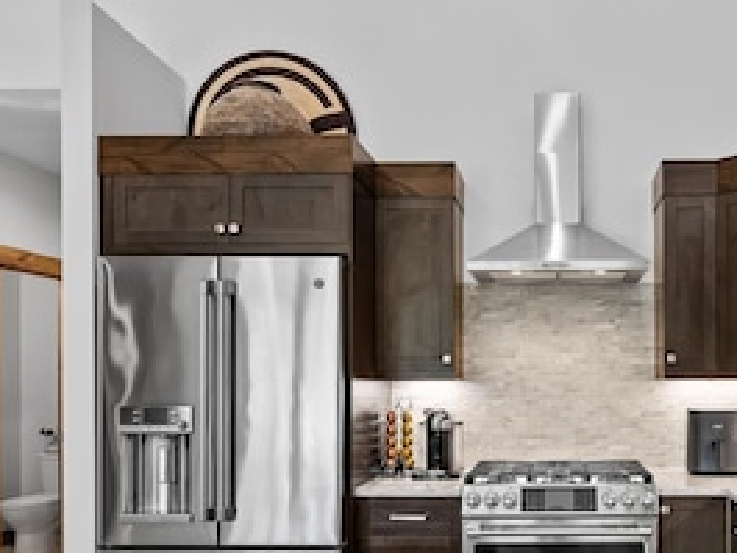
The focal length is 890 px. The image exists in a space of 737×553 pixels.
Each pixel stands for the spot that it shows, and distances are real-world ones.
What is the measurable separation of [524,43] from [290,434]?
227cm

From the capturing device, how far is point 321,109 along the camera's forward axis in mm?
4691

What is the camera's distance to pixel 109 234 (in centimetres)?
399

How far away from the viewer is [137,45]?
14.7 feet

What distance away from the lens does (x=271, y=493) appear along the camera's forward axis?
3.65m

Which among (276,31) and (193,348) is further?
(276,31)

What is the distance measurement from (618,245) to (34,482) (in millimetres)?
5576

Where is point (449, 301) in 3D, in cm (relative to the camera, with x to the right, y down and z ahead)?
(38, 12, 409)

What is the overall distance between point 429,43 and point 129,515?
8.58 ft

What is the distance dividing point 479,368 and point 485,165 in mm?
1007

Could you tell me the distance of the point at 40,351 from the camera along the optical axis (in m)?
7.89

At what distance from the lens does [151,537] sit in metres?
3.73

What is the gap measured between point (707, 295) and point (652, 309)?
421 millimetres

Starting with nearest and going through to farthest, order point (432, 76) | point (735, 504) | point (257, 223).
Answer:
point (735, 504), point (257, 223), point (432, 76)

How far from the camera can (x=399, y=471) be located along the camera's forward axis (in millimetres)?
4224

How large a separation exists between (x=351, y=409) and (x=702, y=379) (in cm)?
161

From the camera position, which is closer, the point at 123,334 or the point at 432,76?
the point at 123,334

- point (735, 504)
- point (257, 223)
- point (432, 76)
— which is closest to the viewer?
point (735, 504)

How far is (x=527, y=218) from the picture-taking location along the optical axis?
174 inches

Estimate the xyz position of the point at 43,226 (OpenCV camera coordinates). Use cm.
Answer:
(-222, -31, 705)

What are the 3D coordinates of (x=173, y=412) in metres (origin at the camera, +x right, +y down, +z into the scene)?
(-0.75, 0.56, 3.75)

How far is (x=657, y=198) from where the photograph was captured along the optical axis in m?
4.05

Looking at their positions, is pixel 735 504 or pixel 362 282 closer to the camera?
pixel 735 504
